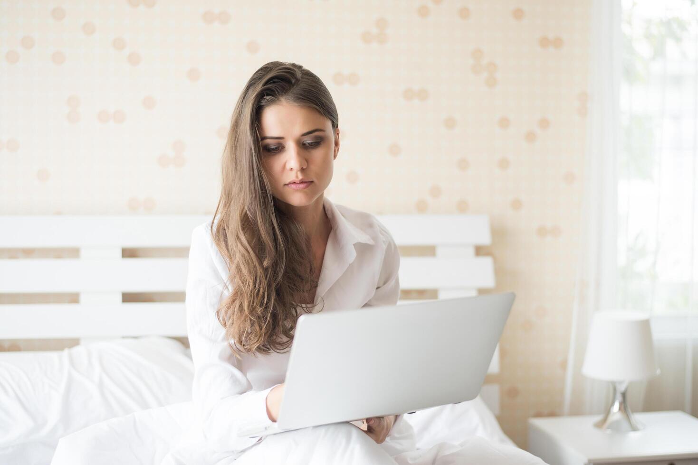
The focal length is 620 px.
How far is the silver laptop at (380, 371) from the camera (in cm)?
82.8
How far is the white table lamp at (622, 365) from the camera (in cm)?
185.3
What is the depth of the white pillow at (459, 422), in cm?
168.8
